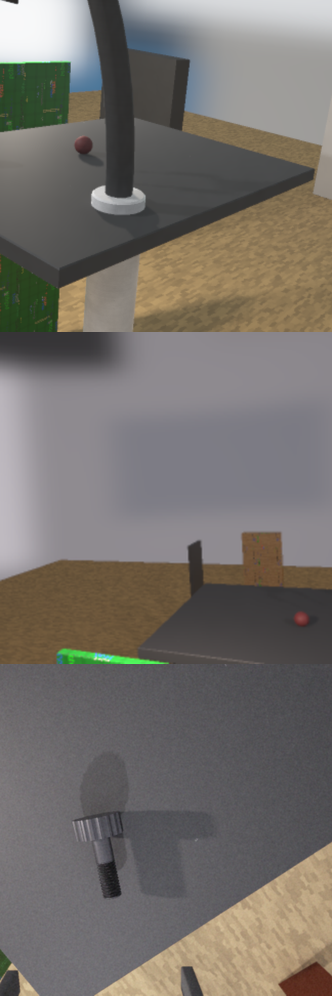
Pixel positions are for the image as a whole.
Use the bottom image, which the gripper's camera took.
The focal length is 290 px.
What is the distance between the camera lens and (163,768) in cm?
30.0

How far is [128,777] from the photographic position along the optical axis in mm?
296

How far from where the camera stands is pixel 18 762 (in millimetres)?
278

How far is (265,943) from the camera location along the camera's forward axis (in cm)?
138.1

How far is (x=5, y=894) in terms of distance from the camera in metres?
0.30

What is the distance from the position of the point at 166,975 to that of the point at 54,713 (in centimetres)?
133.4

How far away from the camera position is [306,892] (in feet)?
4.49

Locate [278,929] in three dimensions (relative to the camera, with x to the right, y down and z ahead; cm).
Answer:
(48.6, 44.0, 137.8)

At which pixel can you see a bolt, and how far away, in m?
[102,846], 0.270 m

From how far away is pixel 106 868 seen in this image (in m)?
0.28

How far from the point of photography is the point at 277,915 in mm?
1367

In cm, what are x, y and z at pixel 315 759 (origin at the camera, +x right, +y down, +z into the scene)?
(14.7, -7.2, 31.9)

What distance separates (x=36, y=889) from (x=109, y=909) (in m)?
0.09
